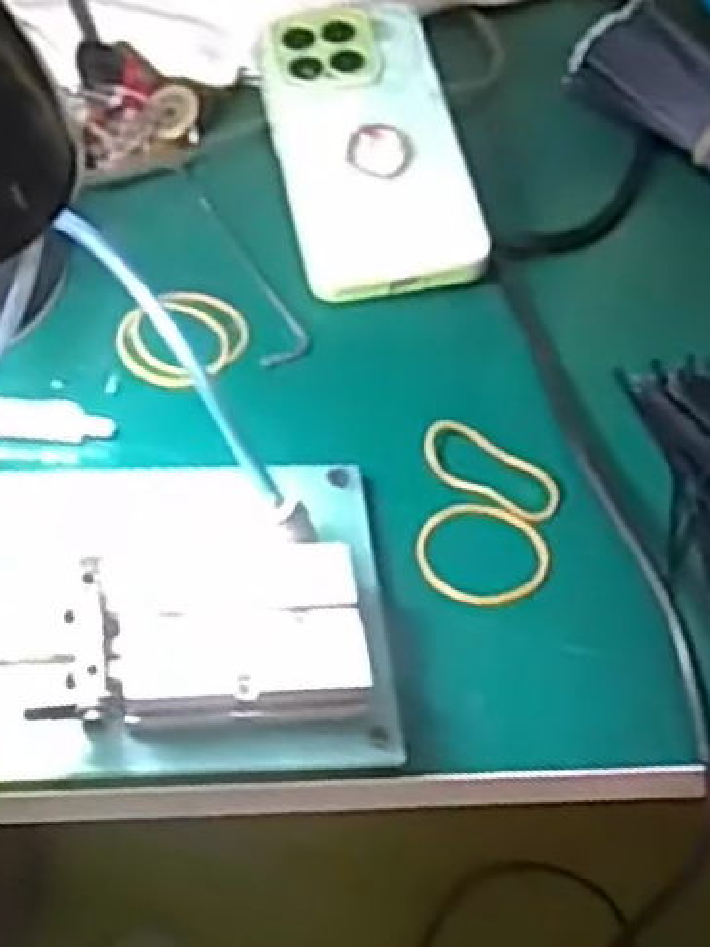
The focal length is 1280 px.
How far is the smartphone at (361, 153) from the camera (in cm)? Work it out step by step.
Edge pixels: (331, 5), (402, 295)
Physical size parallel to the image plane ≈ 12.7 cm
Apparent size = sqrt((402 - 331)^2 + (295 - 5)^2) = 299 px
Depth = focal length * physical size / apparent size = 1280 * 12.7 / 299 = 54.4 cm
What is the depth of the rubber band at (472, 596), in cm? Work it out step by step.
Edge pixels: (414, 555), (551, 555)
Physical size parallel to the image plane ≈ 4.9 cm
Apparent size = 551 - 414 = 137 px
Depth = focal length * physical size / apparent size = 1280 * 4.9 / 137 = 45.8 cm
